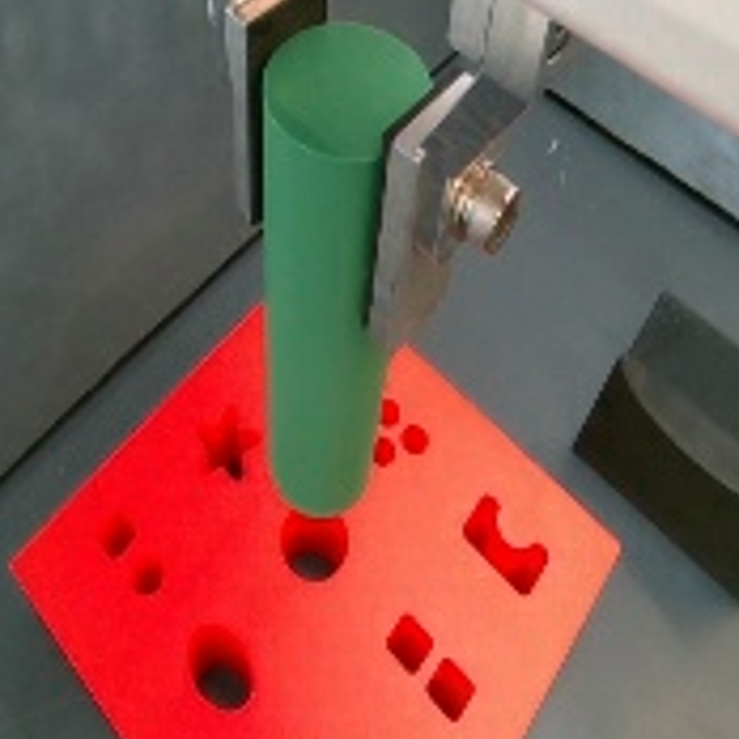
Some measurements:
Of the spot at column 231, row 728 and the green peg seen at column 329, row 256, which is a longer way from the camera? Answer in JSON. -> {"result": "spot at column 231, row 728"}
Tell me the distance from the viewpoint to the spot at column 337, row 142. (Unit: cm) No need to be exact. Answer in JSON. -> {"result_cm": 12}
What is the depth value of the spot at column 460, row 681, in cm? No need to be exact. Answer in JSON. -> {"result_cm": 33}
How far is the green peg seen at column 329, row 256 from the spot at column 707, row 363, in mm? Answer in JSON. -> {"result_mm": 411}
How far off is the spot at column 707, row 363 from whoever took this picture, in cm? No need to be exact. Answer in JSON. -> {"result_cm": 47}
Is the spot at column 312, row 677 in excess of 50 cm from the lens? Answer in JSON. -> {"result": false}
